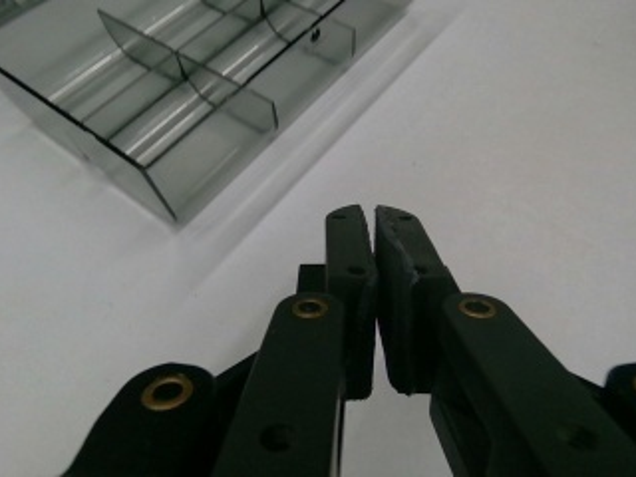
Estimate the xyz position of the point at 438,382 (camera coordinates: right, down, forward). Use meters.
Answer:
(0.023, 0.027, 0.080)

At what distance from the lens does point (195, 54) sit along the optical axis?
0.237 metres

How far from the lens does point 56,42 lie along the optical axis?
219 millimetres

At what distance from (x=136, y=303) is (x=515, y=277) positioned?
14.9cm

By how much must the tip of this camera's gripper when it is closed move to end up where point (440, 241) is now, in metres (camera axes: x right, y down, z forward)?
(0.035, -0.006, 0.062)

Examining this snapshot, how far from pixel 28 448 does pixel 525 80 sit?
10.32 inches

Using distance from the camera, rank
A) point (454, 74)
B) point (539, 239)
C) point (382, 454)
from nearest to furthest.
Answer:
1. point (382, 454)
2. point (539, 239)
3. point (454, 74)

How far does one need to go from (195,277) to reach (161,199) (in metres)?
0.034

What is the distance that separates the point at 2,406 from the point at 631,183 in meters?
0.262

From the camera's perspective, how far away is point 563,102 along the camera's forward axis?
20.6 centimetres

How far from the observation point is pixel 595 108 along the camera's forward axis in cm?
20.4

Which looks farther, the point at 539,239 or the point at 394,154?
the point at 394,154

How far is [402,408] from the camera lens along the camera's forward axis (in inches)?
5.71

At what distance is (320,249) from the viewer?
177mm

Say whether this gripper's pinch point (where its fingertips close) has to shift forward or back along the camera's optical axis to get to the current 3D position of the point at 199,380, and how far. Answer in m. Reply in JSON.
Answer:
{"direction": "back", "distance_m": 0.049}

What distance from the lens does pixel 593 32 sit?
0.754 ft

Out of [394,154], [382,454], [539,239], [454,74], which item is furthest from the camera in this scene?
[454,74]

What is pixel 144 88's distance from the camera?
0.228m

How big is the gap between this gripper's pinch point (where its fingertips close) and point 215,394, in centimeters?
6.0

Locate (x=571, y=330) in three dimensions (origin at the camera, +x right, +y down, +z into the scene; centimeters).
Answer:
(9.3, 3.4, 15.3)

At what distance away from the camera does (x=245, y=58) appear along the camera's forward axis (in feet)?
0.761

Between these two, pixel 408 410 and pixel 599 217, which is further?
pixel 599 217

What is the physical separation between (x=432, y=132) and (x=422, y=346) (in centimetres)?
14.5

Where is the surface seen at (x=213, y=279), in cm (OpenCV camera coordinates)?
(-4.1, 1.6, 17.4)

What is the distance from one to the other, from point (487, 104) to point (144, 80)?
0.178 metres

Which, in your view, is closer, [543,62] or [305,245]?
[305,245]

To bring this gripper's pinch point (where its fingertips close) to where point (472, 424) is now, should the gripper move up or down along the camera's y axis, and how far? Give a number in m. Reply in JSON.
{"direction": "down", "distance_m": 0.022}
